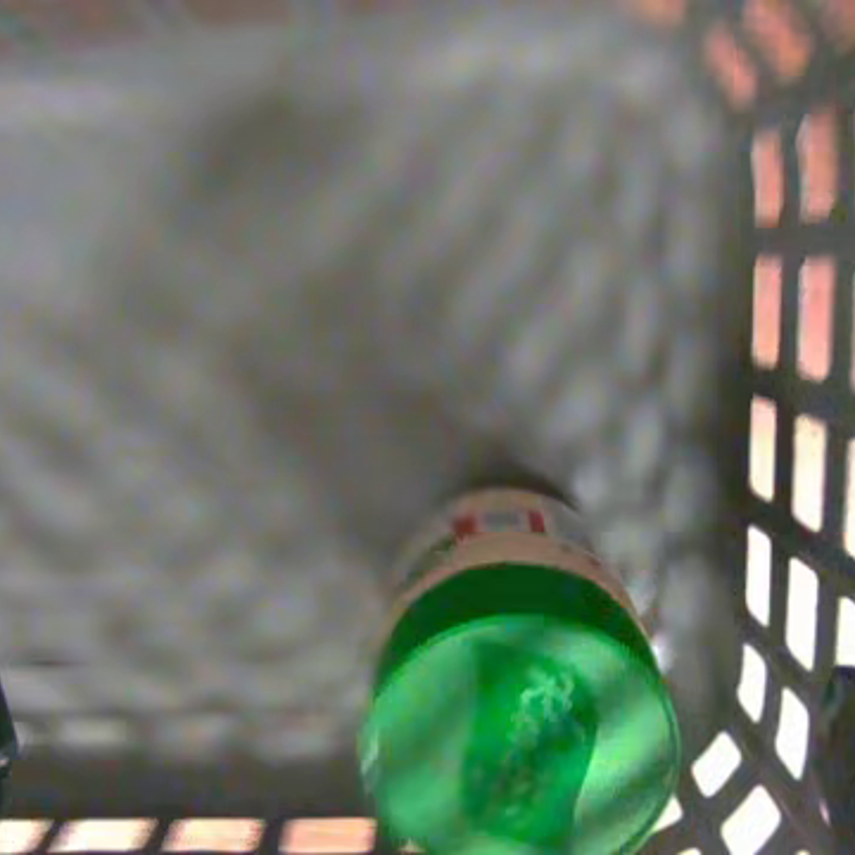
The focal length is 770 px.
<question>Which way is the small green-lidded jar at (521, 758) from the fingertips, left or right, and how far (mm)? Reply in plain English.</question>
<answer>Estimate: 20 mm to the right.</answer>
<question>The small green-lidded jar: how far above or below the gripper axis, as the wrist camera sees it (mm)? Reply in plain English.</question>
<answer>About 54 mm down.</answer>
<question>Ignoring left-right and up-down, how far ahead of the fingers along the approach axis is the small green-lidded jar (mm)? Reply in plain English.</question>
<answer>41 mm more.</answer>
